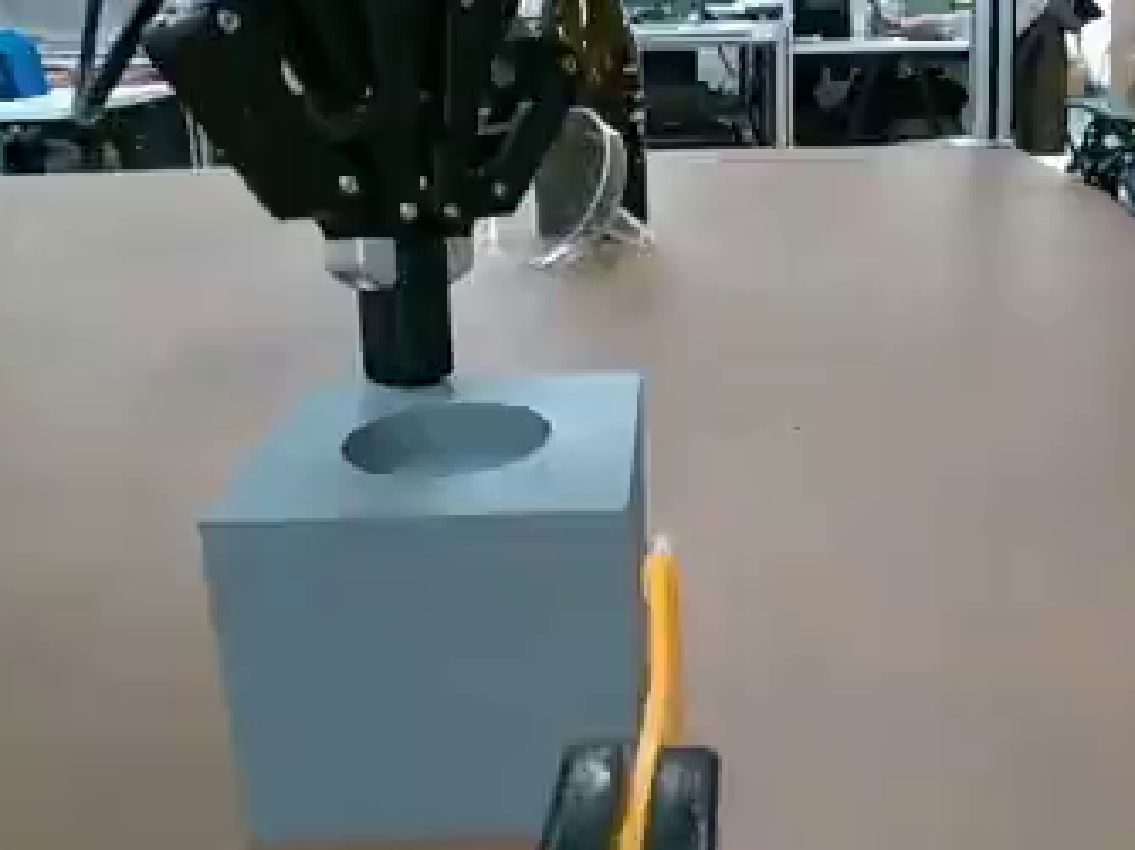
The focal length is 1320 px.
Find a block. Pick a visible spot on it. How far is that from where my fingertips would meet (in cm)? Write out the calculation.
Where the fingertips would meet: at (650, 803), depth ≈ 15.6 cm
Block: at (421, 550), depth ≈ 26.9 cm
Forward = object depth - fingertip depth = 26.9 - 15.6 = 11.3 cm
Right of the fingertips ≈ -5.3 cm
Down from the fingertips ≈ -1.2 cm
Distance = √(forward² + right² + down²) = √(11.3² + (-5.3)² + (-1.2)²) = 12.5 cm
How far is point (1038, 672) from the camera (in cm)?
35.8
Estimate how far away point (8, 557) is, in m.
0.451
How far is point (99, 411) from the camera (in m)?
0.604
